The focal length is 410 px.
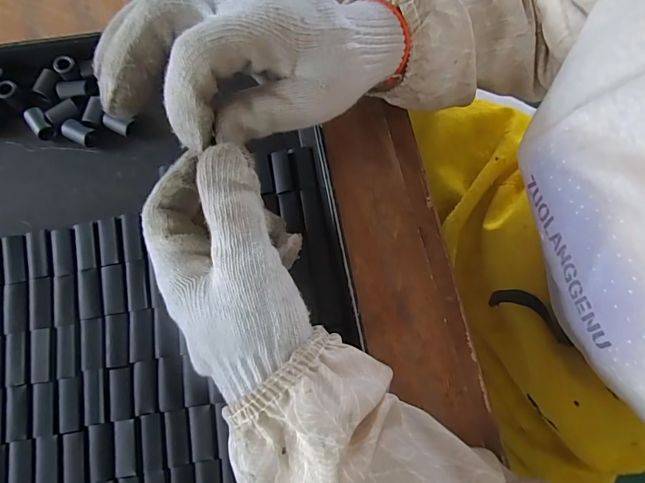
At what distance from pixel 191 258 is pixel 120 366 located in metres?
0.11

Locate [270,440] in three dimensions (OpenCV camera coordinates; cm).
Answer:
(-2.1, 8.1, 16.5)

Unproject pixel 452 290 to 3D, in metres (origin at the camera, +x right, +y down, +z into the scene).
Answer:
(0.097, 0.037, 0.304)

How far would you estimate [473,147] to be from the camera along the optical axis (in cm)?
46.4

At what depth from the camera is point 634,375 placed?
0.21 m

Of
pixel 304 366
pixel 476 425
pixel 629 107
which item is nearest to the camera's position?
pixel 304 366

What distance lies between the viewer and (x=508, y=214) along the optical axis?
41.3 cm

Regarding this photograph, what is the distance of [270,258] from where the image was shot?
0.600 feet

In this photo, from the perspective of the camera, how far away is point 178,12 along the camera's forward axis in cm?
18.3

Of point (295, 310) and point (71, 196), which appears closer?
point (295, 310)

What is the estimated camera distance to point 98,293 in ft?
0.85

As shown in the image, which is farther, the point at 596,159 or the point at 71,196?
the point at 71,196

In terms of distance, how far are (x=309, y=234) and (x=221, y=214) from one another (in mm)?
108

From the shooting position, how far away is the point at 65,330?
0.25m

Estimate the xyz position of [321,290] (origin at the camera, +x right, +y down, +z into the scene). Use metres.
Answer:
(-0.001, 0.033, 0.271)

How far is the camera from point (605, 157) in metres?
0.21

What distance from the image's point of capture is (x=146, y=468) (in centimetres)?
23.8

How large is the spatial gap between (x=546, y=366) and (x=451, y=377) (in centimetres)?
15.1

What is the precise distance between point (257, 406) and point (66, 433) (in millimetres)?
151

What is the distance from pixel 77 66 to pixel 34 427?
244 mm

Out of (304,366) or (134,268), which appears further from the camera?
(134,268)

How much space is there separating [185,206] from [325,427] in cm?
12.9

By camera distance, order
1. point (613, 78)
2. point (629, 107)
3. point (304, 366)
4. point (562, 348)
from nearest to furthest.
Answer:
point (304, 366) → point (629, 107) → point (613, 78) → point (562, 348)
